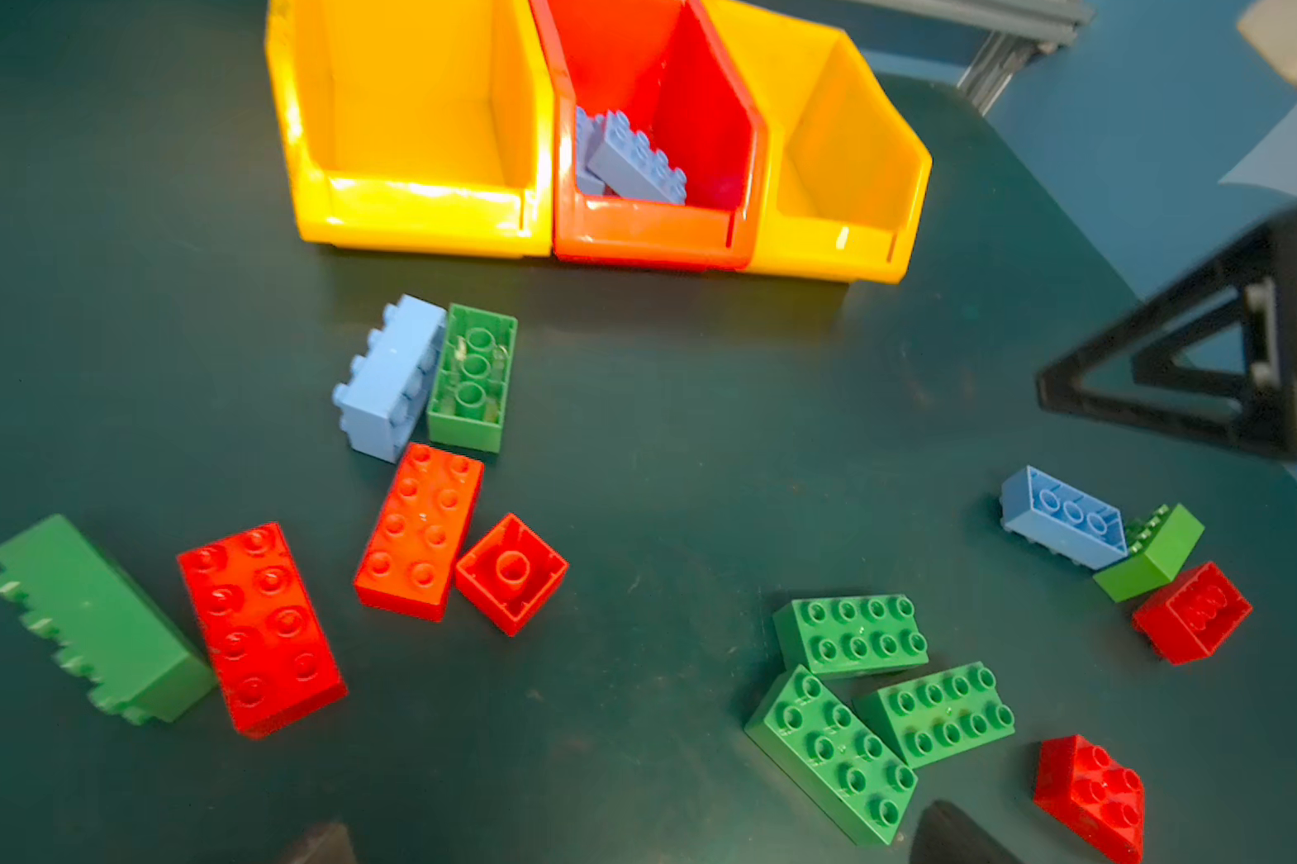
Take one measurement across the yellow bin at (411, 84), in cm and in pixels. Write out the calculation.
True size ≈ 11.8 cm
Edges: (278, 116), (553, 116)
Size in the image = 553 - 278 = 275 px
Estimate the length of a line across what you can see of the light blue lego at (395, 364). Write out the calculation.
True size ≈ 6.8 cm
Edges: (354, 449), (425, 303)
Size in the image = √((425 - 354)² + (449 - 303)²) = 162 px
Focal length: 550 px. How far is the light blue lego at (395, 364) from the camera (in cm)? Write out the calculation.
Distance = focal length × true size / size in the image = 550 × 6.8 / 162 = 23.1 cm
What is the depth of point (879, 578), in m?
0.292
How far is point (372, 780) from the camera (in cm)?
19.3
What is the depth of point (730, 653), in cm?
25.0
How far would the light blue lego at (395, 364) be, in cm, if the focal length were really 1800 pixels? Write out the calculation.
Distance = focal length × true size / size in the image = 1800 × 6.8 / 162 = 75.6 cm
